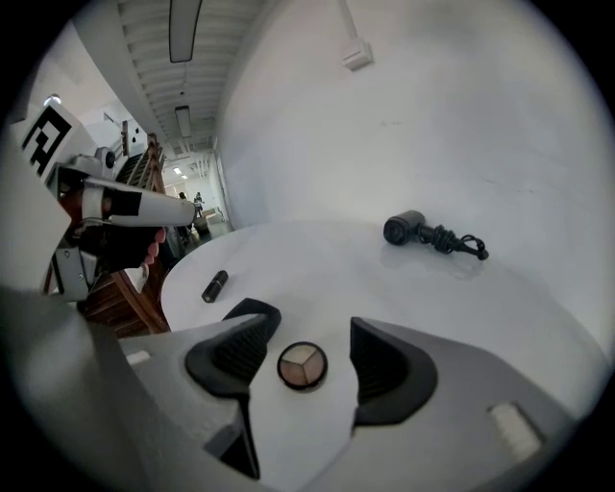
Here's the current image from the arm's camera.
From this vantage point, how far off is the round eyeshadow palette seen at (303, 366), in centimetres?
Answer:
11.6 centimetres
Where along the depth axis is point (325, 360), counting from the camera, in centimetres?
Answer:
12.2 centimetres
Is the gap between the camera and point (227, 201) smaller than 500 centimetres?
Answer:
yes
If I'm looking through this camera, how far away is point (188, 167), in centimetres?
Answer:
331.6 centimetres
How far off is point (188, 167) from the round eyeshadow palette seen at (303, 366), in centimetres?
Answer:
547.0 centimetres
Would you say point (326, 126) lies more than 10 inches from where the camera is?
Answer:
yes
